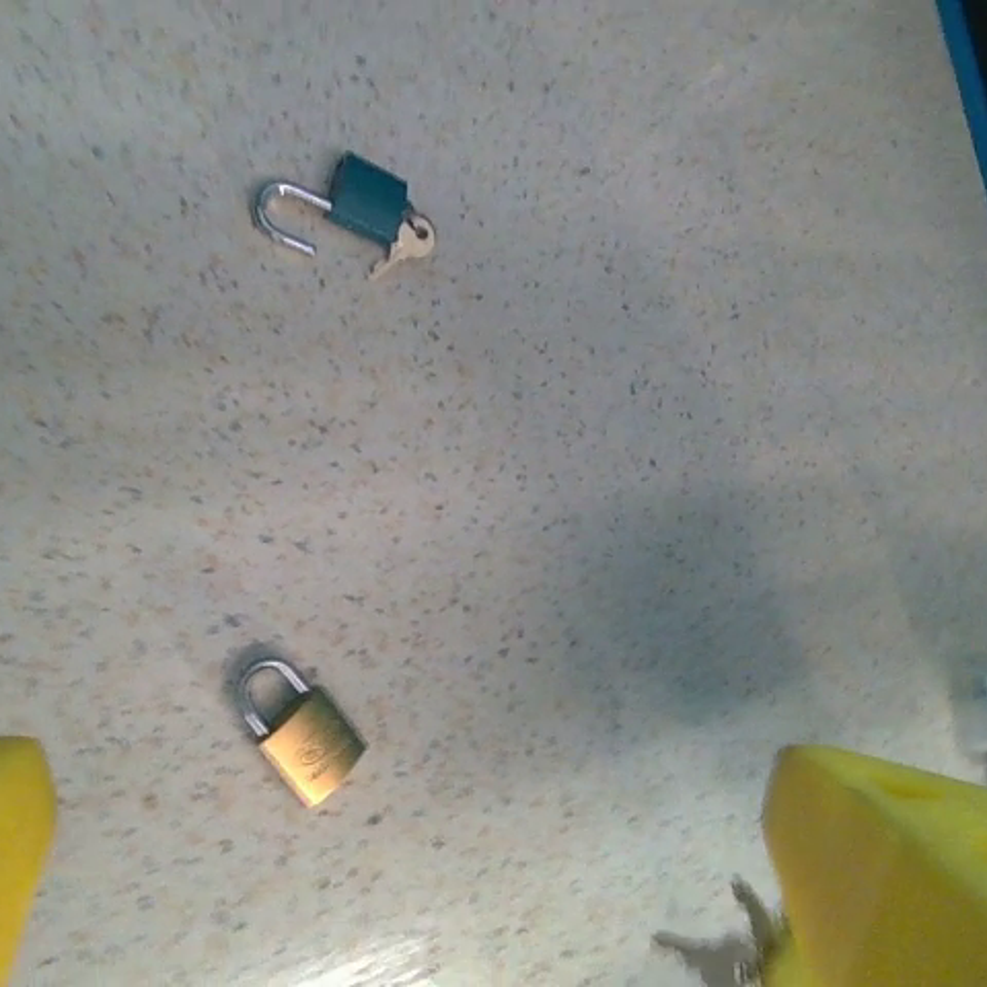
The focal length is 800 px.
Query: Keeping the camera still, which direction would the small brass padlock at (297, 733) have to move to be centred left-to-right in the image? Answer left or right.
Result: right
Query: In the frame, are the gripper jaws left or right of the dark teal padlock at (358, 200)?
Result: right
